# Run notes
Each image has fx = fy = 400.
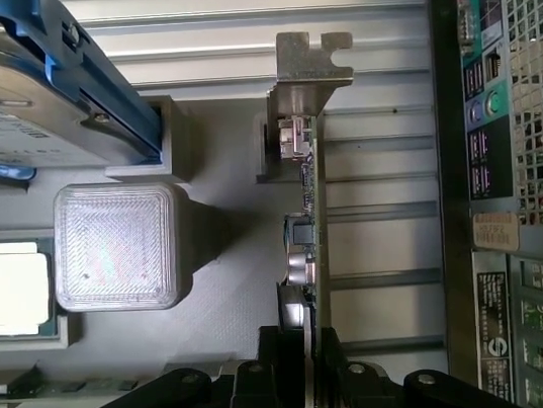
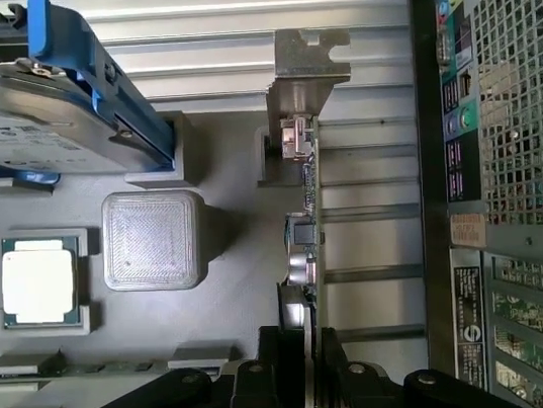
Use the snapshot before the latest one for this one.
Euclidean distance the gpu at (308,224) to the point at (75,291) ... 9 centimeters
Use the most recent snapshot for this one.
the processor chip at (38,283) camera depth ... 23 centimeters
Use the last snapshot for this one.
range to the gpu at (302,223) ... 17 centimeters
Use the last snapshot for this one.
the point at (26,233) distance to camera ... 24 centimeters
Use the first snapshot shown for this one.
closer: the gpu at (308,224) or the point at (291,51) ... The point at (291,51)
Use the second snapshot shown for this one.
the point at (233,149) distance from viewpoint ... 26 centimeters
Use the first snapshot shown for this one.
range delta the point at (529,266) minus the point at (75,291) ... 11 centimeters
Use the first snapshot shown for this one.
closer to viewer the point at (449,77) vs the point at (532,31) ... The point at (532,31)
